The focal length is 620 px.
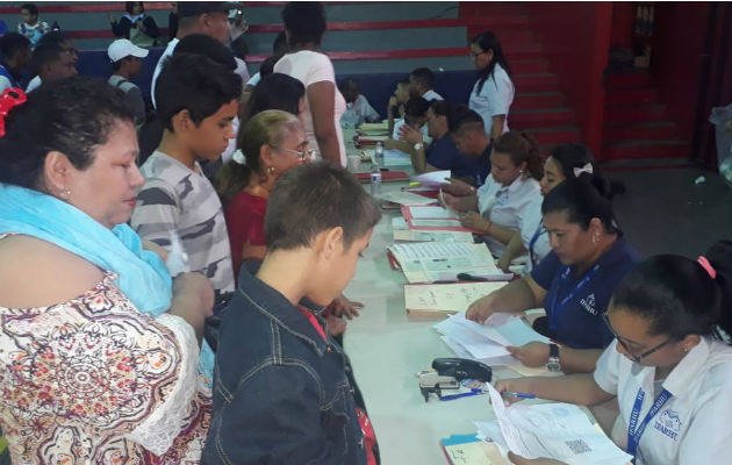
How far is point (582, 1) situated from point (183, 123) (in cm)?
644

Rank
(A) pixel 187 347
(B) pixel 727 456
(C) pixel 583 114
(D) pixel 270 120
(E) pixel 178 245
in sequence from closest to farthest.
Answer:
(A) pixel 187 347
(B) pixel 727 456
(E) pixel 178 245
(D) pixel 270 120
(C) pixel 583 114

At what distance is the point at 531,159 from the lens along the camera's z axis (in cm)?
313

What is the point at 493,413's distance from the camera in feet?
5.34

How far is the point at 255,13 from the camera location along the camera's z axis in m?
8.84

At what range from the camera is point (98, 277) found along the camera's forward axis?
102 cm

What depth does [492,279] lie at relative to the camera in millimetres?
2416

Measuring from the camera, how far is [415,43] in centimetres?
876

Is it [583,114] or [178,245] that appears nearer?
[178,245]

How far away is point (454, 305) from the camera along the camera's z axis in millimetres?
2184

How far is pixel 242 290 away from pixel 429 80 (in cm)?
541

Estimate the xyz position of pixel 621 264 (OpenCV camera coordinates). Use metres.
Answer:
(0.82, 0.10, 1.99)

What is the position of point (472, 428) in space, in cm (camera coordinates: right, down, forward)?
(27, 49, 156)

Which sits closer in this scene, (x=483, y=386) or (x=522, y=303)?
(x=483, y=386)

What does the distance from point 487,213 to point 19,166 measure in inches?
100

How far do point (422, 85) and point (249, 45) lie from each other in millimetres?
3619

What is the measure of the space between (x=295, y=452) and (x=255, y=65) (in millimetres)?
7641

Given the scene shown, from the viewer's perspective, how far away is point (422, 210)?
318 centimetres

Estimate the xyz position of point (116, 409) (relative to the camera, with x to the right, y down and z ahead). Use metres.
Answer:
(-0.40, 0.29, 1.00)

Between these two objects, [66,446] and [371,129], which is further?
[371,129]

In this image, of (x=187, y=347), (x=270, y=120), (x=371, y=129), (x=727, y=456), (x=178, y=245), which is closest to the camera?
(x=187, y=347)

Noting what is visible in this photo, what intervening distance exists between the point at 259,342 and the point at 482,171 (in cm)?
304

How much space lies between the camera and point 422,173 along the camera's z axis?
411 centimetres
